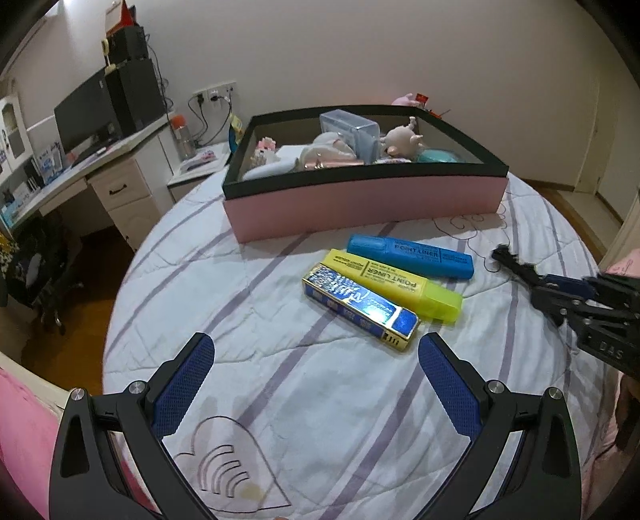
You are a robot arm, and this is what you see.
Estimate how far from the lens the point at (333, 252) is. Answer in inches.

7.2

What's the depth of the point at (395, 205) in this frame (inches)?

8.0

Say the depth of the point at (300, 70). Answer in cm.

97.6

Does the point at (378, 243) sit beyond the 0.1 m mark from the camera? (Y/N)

Y

